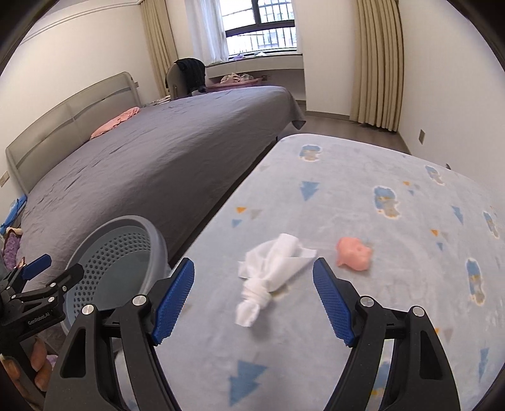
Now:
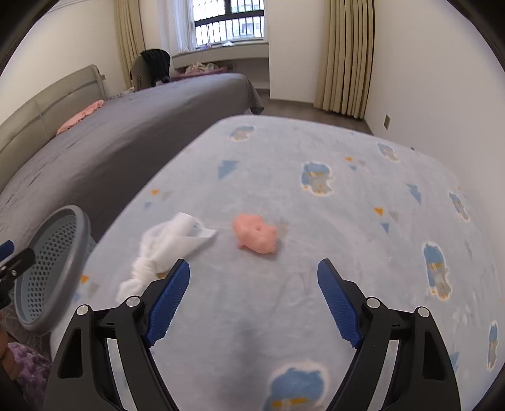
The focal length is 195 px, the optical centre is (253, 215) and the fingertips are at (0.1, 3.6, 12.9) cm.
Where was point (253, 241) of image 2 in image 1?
[356, 260]
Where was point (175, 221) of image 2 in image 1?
[281, 242]
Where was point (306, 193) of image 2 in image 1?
[381, 217]
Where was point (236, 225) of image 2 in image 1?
[341, 247]
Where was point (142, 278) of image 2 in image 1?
[257, 298]
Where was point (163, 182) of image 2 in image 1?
[246, 199]
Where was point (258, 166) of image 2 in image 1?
[337, 188]
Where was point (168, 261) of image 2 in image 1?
[279, 280]
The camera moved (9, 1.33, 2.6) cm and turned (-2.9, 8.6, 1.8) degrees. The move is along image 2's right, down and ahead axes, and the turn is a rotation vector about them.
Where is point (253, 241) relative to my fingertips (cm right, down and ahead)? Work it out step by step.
Match in image 1: (356, 260)
Lens distortion: too large to triangulate
Depth by eye ≈ 19.3 cm
Right of the camera = (x - centre x) × depth / focal length = (253 - 253) × 19.3 / 195 = 0.0 cm
Down from the camera = (y - centre y) × depth / focal length = (241 - 215) × 19.3 / 195 = 2.6 cm
From the fingertips = (right, down, depth) - fingertips = (0.0, 2.6, 19.3) - (0.1, 3.6, 12.9) = (-0.1, -1.0, 6.4) cm
Would the fingertips close on that exact spot? no
